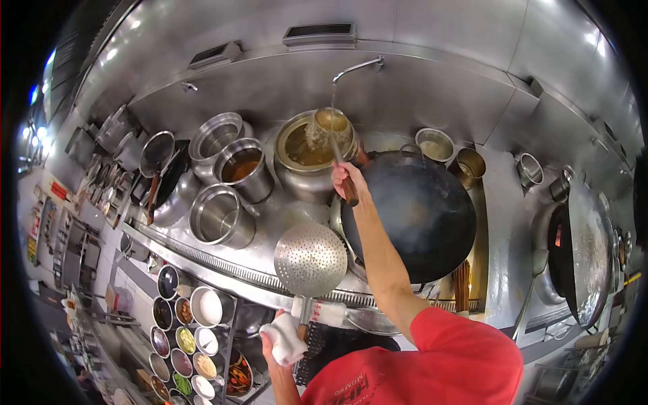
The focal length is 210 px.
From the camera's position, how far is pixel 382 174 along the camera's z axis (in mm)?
738

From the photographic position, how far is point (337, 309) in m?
0.60

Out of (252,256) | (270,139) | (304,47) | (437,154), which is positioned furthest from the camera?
(270,139)

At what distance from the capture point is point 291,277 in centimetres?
69.4

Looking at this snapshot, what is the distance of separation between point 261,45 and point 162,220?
3.432 ft

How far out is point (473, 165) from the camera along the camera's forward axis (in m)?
0.81

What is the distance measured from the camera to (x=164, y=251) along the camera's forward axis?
73.5cm

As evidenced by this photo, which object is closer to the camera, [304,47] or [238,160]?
[304,47]

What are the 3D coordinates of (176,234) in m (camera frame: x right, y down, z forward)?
(-0.825, 0.190, 0.848)

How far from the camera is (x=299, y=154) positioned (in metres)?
0.77

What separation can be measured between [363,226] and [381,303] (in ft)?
0.58

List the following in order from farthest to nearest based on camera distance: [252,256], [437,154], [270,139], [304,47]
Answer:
[270,139] → [437,154] → [252,256] → [304,47]

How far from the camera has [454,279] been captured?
0.64m

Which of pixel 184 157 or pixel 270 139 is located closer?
pixel 184 157

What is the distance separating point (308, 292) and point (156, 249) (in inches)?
32.42

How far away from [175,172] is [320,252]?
32.96 inches

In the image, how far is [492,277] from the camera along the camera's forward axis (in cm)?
59.0

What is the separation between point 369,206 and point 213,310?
0.62m

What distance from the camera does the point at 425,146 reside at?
0.91 metres

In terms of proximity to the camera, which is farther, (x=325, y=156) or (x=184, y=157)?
(x=184, y=157)

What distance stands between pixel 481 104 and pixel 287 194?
1005mm

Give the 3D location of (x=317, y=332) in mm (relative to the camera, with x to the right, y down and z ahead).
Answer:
(-111, 901, 1181)

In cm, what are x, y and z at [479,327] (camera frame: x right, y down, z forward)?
(18.6, 16.5, 17.7)
